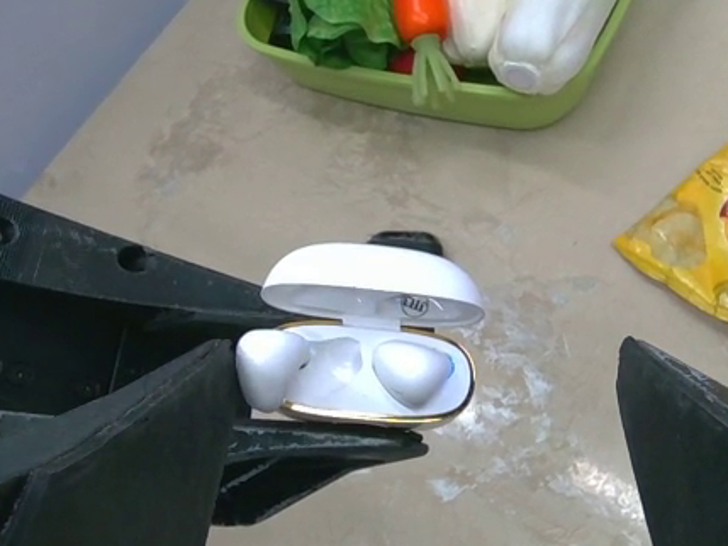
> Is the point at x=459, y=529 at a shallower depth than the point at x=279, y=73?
Yes.
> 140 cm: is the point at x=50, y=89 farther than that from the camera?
No.
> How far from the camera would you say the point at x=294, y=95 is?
Estimated at 69.1 cm.
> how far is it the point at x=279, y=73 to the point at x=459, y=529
It's about 48.7 cm.
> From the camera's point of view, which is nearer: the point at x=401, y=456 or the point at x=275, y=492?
Should be the point at x=401, y=456.
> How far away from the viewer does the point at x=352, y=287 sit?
15.4 cm or so.
